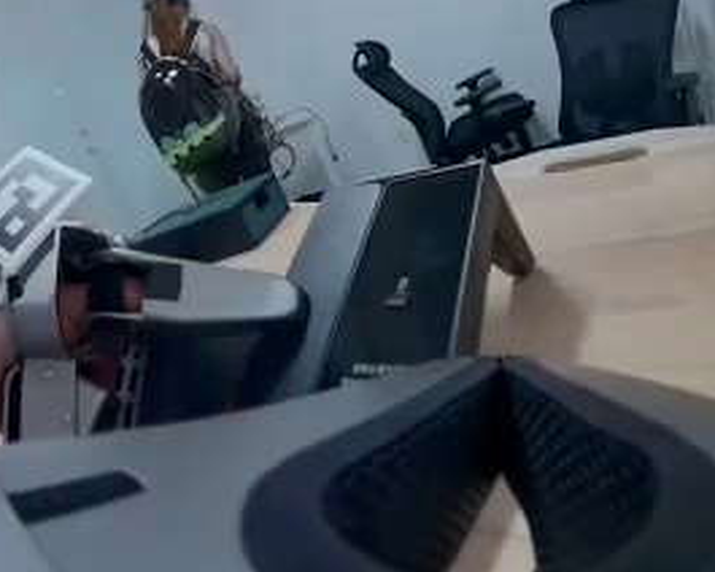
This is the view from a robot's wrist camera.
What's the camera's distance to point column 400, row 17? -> Roughly 197.2 cm from the viewpoint.
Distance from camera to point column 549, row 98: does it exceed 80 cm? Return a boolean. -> true
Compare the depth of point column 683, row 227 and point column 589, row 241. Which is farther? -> The farther one is point column 589, row 241.
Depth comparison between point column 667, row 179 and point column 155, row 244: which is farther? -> point column 155, row 244
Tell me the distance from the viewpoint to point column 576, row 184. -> Point column 576, row 184 sits about 33.2 cm away.
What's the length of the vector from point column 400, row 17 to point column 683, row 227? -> My estimate is 228.4 cm.
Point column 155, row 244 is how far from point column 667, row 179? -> ~65.2 cm
